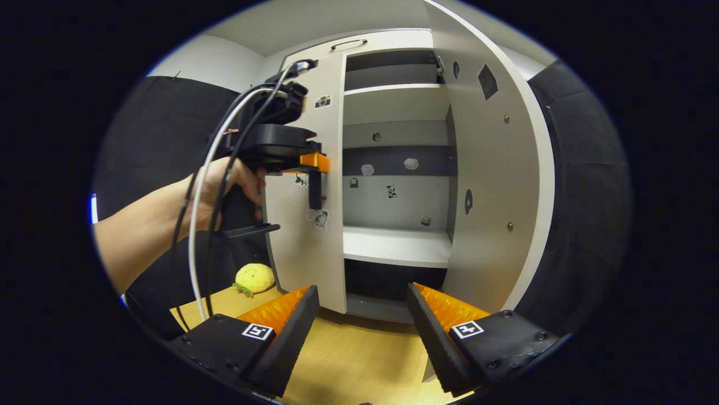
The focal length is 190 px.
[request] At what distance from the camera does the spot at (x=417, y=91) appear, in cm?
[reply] 35 cm
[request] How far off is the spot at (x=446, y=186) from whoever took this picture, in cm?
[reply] 55 cm
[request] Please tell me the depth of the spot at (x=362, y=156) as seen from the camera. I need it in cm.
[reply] 63 cm
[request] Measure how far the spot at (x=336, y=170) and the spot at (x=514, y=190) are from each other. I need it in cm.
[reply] 28 cm
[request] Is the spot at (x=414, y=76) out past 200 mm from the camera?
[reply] yes
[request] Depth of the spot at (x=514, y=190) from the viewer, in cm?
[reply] 10 cm
